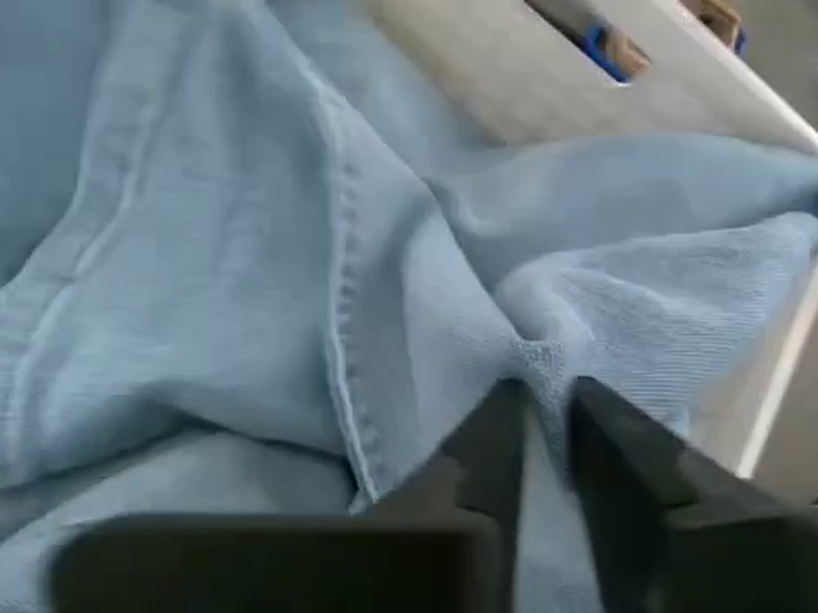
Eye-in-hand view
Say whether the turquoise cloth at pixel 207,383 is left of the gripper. Yes
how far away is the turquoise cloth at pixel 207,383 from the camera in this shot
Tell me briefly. Around 15.9 centimetres.
